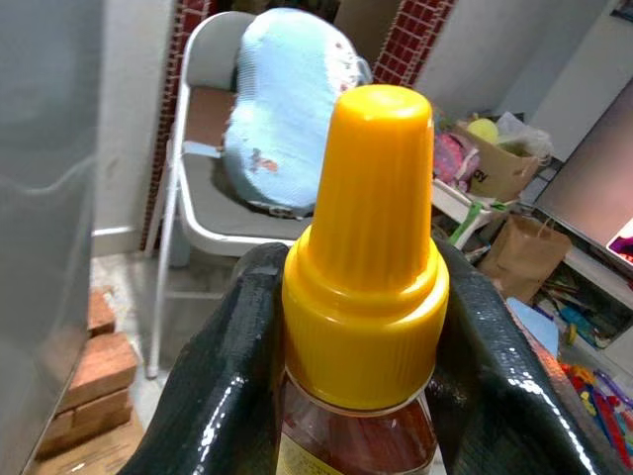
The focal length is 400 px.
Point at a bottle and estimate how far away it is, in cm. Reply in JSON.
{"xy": [360, 248], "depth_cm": 6.0}
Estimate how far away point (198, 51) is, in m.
0.855
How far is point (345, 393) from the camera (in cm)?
6.9
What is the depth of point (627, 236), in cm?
170.5
